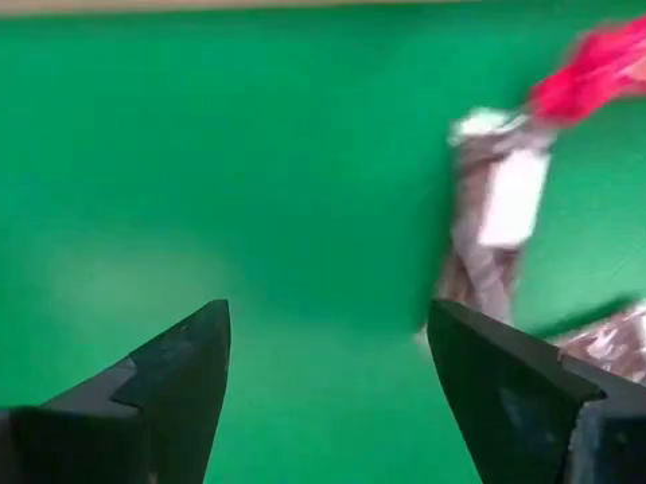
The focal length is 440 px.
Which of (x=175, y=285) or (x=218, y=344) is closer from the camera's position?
(x=218, y=344)

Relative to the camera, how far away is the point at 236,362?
0.597ft

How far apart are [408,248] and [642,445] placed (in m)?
0.126

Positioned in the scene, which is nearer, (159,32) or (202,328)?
(202,328)

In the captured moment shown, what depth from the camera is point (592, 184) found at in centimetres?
17.2

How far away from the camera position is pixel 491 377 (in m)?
0.081

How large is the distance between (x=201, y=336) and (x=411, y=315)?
0.371ft

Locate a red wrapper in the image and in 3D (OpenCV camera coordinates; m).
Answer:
[625, 61], at (0.101, -0.061, 0.153)

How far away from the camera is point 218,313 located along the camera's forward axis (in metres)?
0.095

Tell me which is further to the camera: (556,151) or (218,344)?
(556,151)

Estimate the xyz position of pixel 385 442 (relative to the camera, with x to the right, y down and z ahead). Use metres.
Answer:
(0.025, 0.083, 0.182)

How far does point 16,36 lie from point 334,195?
15.0 cm

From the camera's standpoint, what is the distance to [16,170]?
0.588 feet

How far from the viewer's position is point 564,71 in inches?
6.36

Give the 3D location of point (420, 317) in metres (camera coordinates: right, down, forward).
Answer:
(0.039, 0.030, 0.178)

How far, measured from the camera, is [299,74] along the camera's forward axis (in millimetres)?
173

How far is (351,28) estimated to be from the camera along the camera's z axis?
171 mm

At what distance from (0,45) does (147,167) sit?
0.083m
